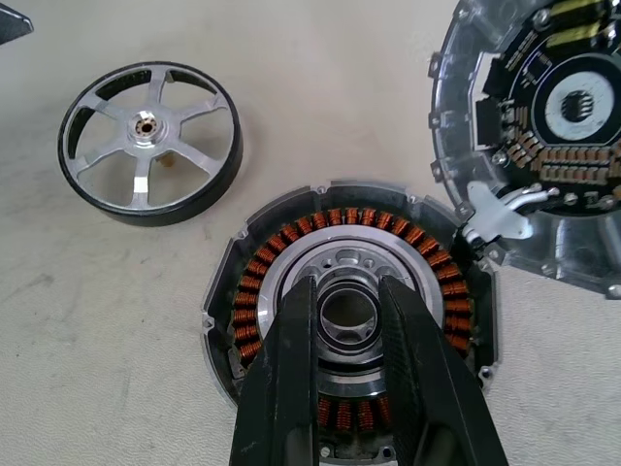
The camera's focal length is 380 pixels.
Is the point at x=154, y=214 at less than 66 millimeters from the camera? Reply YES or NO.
NO

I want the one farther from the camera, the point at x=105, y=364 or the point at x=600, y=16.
point at x=105, y=364

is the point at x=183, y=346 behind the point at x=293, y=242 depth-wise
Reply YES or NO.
YES

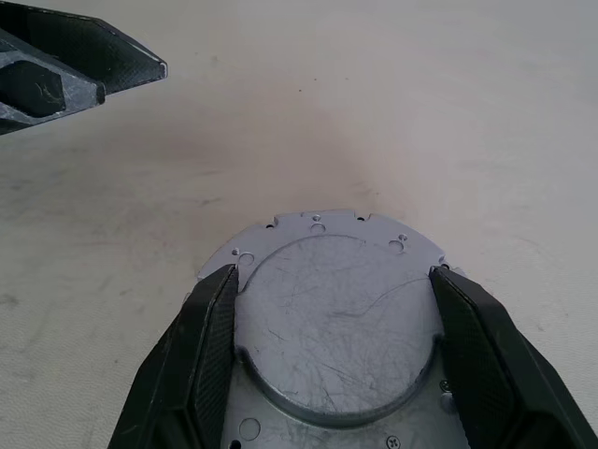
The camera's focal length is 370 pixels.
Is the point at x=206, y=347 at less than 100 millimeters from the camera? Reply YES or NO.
YES

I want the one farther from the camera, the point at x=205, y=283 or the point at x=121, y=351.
point at x=121, y=351

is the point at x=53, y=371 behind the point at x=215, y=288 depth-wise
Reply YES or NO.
YES

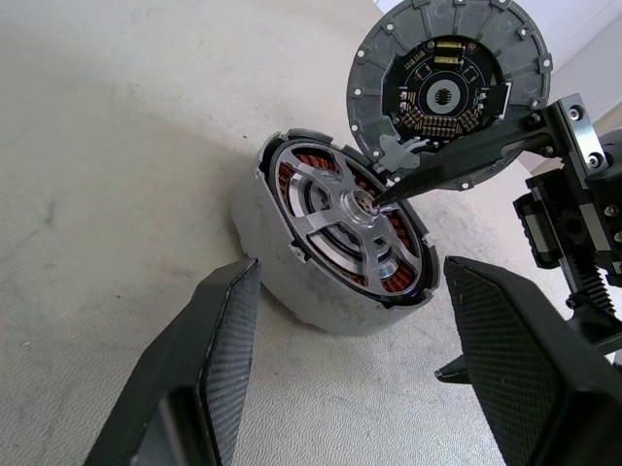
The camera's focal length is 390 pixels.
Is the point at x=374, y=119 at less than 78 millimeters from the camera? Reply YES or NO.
NO

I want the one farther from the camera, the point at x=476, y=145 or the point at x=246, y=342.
point at x=476, y=145

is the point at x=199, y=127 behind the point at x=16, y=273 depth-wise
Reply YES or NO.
YES

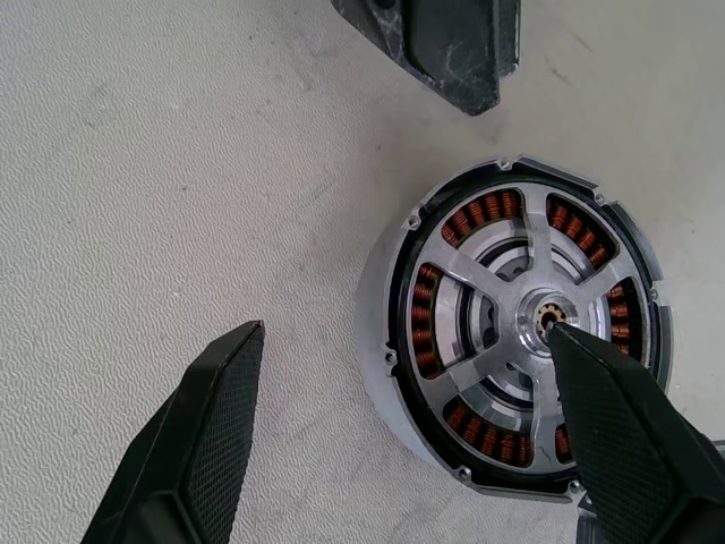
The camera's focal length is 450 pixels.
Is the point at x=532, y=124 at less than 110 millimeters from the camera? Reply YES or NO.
NO

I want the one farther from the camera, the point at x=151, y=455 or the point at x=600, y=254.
point at x=600, y=254

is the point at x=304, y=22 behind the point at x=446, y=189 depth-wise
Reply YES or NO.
YES

